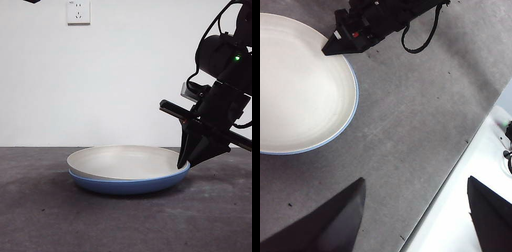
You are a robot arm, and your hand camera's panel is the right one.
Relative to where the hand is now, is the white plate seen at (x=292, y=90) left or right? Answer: left
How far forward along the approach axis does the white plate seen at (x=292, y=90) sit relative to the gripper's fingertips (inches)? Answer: 8.5 inches
